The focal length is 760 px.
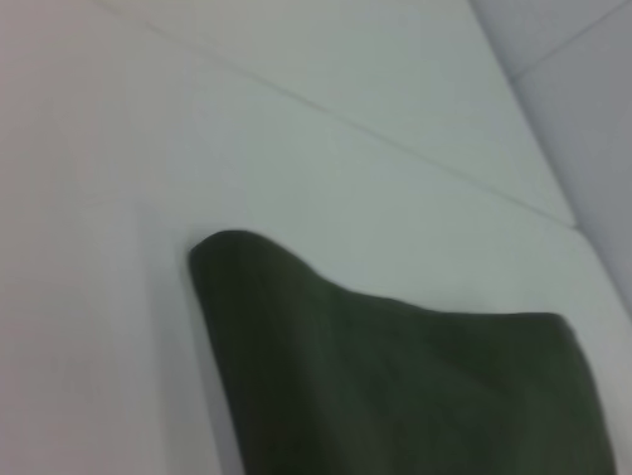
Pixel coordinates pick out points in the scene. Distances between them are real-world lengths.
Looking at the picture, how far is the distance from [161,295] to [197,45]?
158 mm

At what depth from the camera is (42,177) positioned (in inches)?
10.09

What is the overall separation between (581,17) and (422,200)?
46.2 centimetres

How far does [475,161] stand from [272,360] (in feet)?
1.332

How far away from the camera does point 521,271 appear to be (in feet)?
1.938

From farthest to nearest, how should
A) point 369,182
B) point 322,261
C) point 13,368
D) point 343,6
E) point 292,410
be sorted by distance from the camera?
1. point 343,6
2. point 369,182
3. point 322,261
4. point 292,410
5. point 13,368

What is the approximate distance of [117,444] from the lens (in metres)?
0.225

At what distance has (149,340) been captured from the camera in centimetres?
25.5

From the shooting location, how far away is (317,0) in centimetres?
54.1

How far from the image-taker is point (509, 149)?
742mm

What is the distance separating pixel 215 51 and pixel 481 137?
356 mm

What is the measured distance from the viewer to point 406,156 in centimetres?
52.3

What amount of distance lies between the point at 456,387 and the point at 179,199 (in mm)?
163

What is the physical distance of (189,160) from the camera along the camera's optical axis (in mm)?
325

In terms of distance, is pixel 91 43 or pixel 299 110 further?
pixel 299 110

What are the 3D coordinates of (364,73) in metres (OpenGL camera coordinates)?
(0.034, 0.115, -0.540)

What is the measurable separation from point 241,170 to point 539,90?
0.604 meters

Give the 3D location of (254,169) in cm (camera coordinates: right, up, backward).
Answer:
(-2.9, 3.2, -36.2)

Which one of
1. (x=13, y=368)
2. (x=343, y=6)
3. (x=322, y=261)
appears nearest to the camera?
(x=13, y=368)

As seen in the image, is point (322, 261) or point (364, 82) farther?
point (364, 82)

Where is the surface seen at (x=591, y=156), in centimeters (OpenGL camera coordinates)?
(29.3, 8.6, -82.4)

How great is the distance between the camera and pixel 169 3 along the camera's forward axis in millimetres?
380

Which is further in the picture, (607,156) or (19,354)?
(607,156)
